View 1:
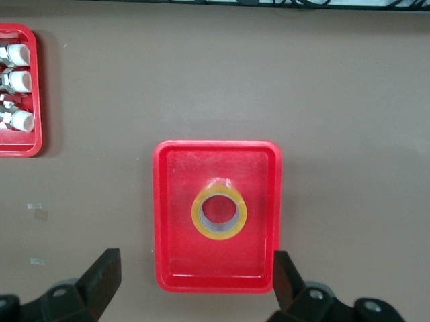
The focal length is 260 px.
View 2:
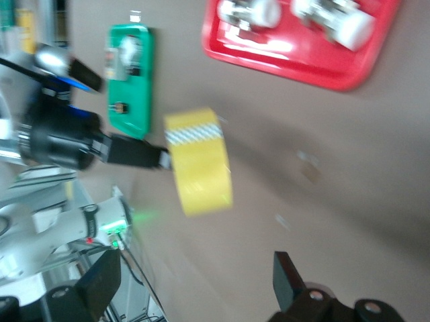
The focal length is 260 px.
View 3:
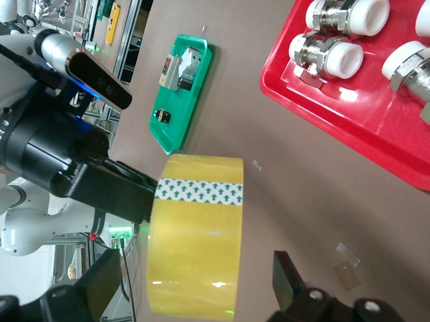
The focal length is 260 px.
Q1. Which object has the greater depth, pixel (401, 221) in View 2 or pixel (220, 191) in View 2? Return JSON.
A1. {"answer": "pixel (401, 221) in View 2"}

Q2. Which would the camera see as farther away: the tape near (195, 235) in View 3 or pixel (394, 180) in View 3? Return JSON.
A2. {"answer": "pixel (394, 180) in View 3"}

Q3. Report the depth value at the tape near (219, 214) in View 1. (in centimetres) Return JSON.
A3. {"answer_cm": 57.1}

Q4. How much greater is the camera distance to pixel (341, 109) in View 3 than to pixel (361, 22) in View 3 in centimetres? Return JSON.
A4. {"answer_cm": 4.9}

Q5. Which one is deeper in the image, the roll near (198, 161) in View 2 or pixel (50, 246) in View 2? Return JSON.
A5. {"answer": "pixel (50, 246) in View 2"}

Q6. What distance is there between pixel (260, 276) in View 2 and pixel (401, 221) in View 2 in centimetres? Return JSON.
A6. {"answer_cm": 29.7}

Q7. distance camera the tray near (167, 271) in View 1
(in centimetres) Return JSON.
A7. {"answer_cm": 57.8}

